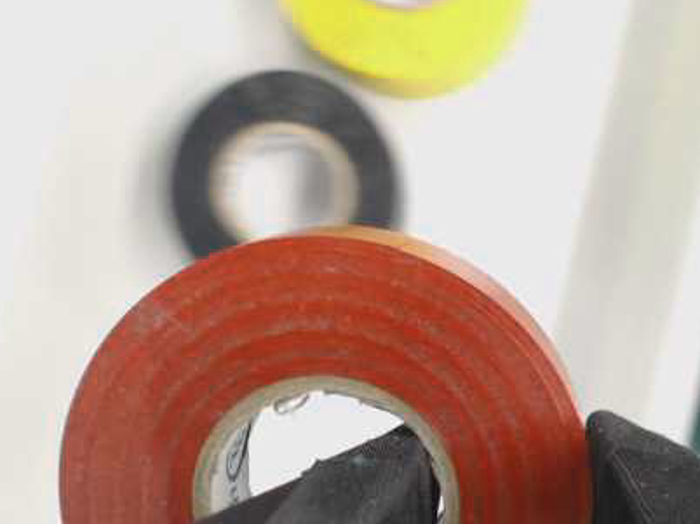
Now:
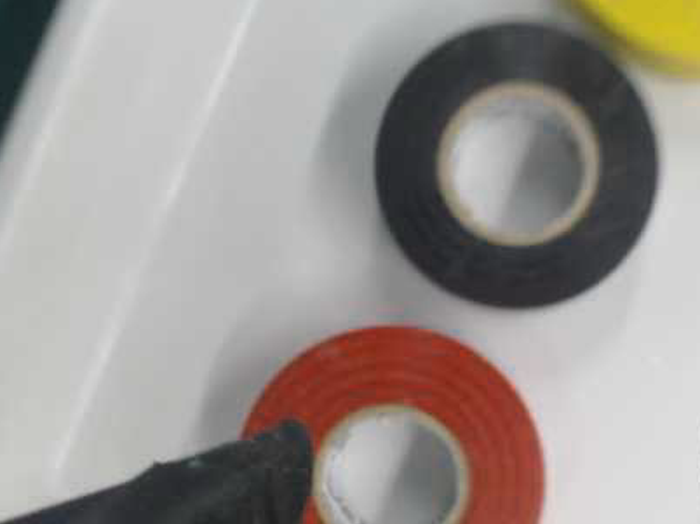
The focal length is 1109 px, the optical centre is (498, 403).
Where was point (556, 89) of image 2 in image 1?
[300, 121]
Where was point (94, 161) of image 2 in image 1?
out of view
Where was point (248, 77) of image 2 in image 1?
[57, 154]
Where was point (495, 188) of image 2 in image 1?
[269, 212]
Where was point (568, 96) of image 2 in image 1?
[311, 126]
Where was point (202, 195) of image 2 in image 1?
[33, 258]
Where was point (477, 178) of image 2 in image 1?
[253, 206]
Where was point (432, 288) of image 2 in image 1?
hidden
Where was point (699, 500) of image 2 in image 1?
hidden
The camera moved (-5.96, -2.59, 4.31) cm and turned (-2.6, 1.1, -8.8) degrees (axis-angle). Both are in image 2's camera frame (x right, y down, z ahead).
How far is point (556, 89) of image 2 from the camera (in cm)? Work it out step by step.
Same point in image 1: (300, 121)
Lens distortion: small
Without the rotation = (300, 121) rotated by (2.6, -1.1, 8.8) degrees = (325, 37)
Disparity in x = 325 − 556 = -231 px
Pixels from centre = 325 − 498 = -173 px
Depth = (focal length × move right − pixels from centre × move ahead) ÷ disparity = (1109 × (-5.96) − (-173) × 4.31) ÷ (-231) = (-6609.64 − (-745.63)) ÷ (-231) = -5864.01 ÷ (-231) = 25.4 cm
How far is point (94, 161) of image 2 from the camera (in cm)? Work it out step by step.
Same point in image 1: out of view, so can't triangulate
Depth by eye ≈ 25.1 cm
